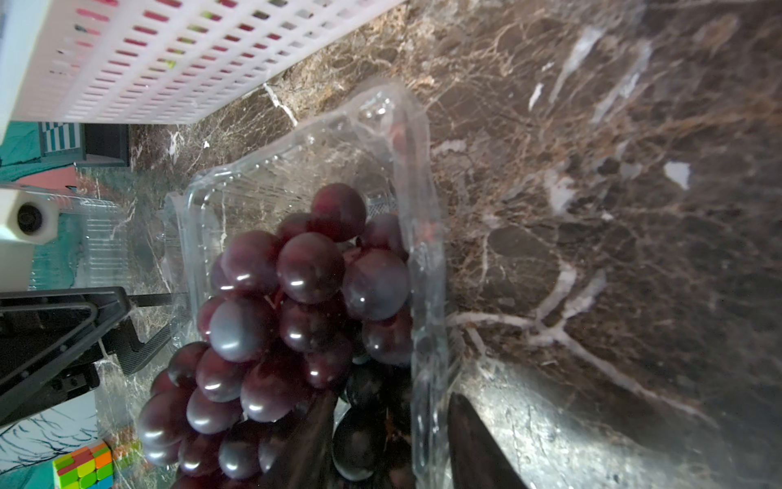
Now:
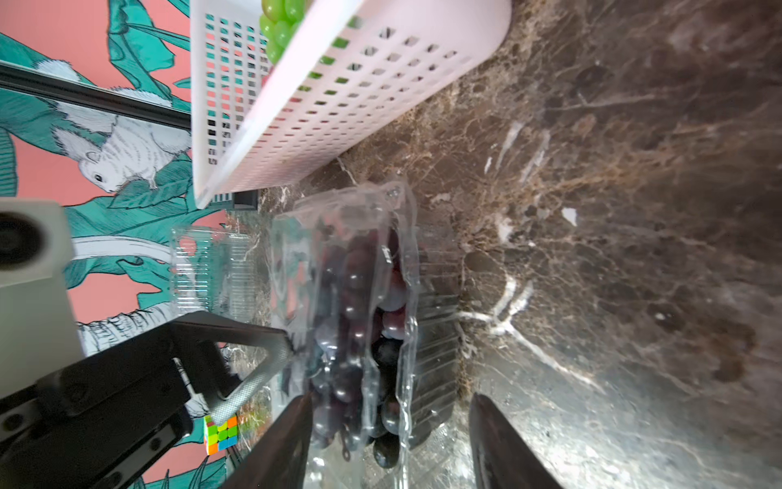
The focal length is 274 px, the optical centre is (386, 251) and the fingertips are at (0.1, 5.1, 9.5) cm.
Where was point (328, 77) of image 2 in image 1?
out of view
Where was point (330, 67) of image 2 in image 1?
out of view
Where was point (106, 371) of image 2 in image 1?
out of view
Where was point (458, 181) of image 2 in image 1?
[481, 122]
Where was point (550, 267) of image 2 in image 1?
[637, 250]
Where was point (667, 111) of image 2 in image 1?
out of view
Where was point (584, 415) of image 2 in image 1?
[681, 456]
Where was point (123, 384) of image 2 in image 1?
out of view
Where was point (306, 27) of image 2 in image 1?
out of view
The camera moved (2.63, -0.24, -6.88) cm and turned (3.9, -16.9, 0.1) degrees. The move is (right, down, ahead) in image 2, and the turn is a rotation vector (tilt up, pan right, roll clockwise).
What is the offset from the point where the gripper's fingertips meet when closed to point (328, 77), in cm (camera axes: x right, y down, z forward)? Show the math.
In image 1: out of view, so can't triangulate
Estimated depth ≈ 12.4 cm
Right of the camera ≈ -2.7 cm
Down from the camera ≈ -7.4 cm
Offset = (right, down, depth) - fingertips = (-2.7, -7.4, 12.4) - (0.1, 5.1, 9.5) = (-2.8, -12.5, 2.9) cm
Between the fingers? no
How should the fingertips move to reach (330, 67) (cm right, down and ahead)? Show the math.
In image 1: out of view, so can't triangulate
Estimated depth ≈ 11.8 cm
Right of the camera ≈ -2.4 cm
Down from the camera ≈ -7.4 cm
Offset = (right, down, depth) - fingertips = (-2.4, -7.4, 11.8) - (0.1, 5.1, 9.5) = (-2.5, -12.5, 2.3) cm
Between the fingers? no
